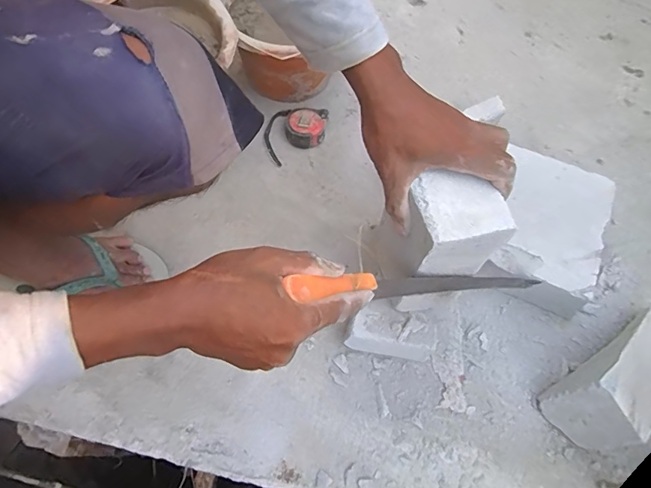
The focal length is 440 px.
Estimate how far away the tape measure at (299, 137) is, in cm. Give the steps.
Opposite edges: (263, 135), (325, 135)
Physical size ≈ 10.4 cm
Size in the image = 325 - 263 = 62 px
Distance = focal length · physical size / size in the image = 440 · 10.4 / 62 = 73.8 cm
